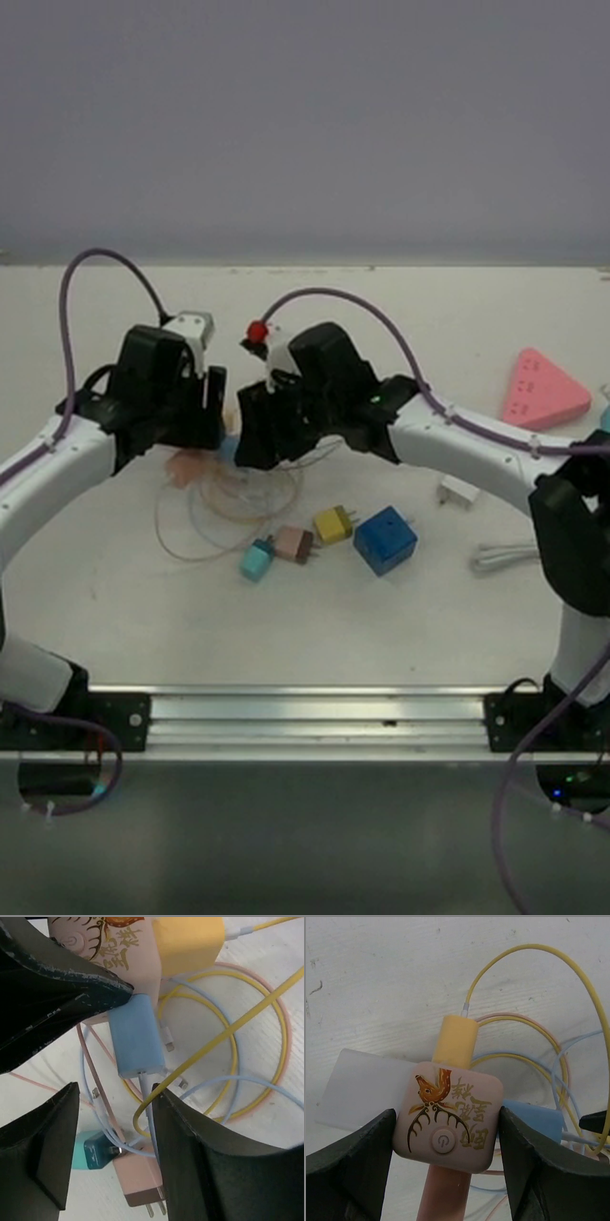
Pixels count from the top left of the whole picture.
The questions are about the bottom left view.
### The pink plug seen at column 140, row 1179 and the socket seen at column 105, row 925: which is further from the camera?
The pink plug.

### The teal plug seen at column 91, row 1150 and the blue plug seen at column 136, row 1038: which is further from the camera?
The teal plug.

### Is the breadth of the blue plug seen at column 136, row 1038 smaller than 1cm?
No.

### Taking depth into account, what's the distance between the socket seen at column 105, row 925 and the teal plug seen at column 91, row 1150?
18.2cm.

